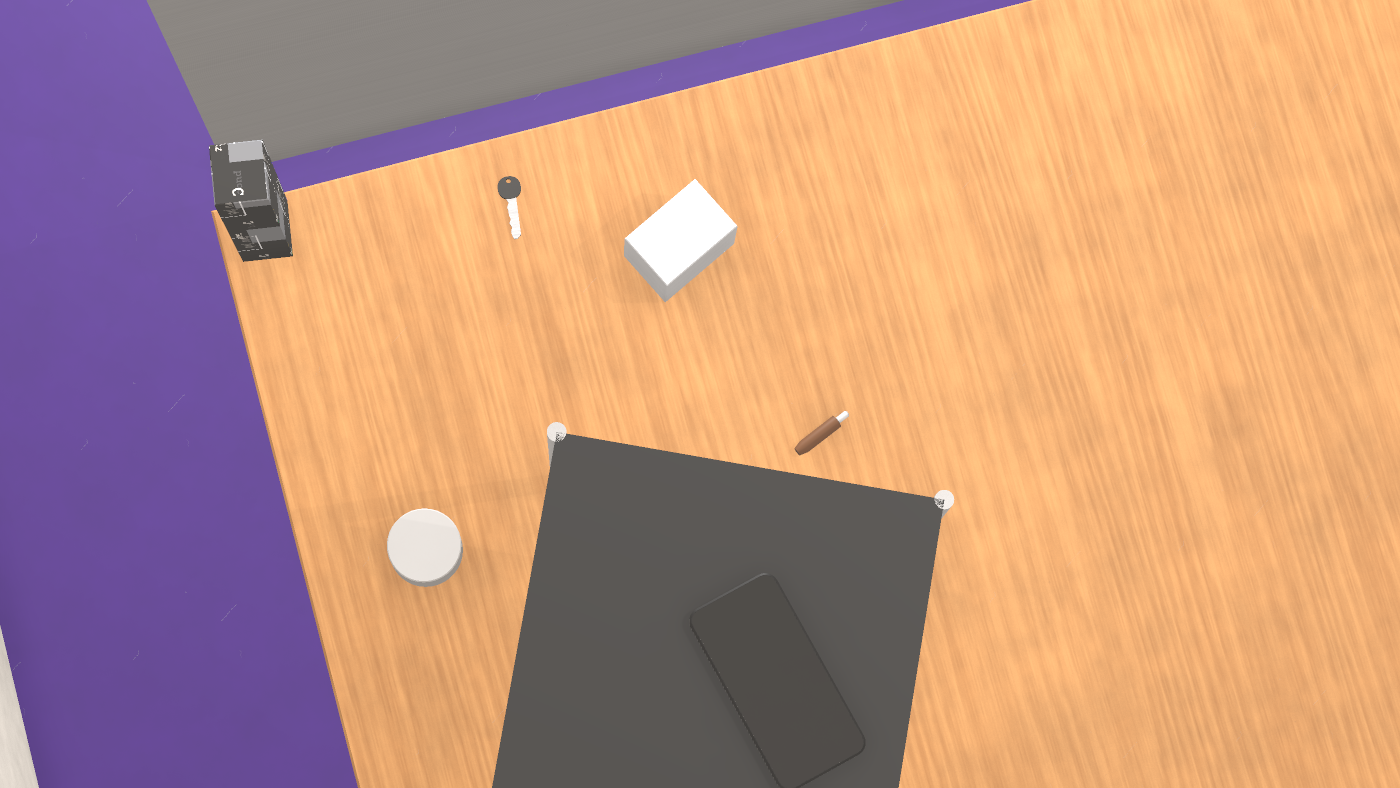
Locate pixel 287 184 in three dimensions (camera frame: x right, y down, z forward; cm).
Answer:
(-41.4, -21.0, 316.4)

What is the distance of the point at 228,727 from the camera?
306.8 centimetres

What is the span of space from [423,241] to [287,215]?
4.34 inches

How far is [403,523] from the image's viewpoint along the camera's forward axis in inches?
96.78

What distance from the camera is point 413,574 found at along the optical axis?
245.2 cm

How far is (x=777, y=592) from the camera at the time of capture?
2237 millimetres

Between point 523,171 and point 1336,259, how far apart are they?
662 mm

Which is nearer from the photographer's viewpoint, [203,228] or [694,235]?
[694,235]

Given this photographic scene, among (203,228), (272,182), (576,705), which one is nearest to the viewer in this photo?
(576,705)

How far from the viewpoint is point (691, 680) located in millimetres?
2232

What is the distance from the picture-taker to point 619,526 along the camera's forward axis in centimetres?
225.0

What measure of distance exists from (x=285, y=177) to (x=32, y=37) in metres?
0.29

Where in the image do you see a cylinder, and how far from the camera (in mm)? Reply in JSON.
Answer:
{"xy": [425, 547], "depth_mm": 2456}

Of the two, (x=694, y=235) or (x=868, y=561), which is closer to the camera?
(x=868, y=561)

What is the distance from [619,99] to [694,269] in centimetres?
72.5

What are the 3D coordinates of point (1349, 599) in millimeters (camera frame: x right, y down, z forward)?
(517, 163, 2506)

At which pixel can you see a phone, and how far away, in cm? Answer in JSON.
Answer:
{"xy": [777, 682], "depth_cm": 222.6}

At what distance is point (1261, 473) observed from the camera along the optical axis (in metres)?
2.52

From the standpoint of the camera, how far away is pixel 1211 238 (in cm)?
255.4
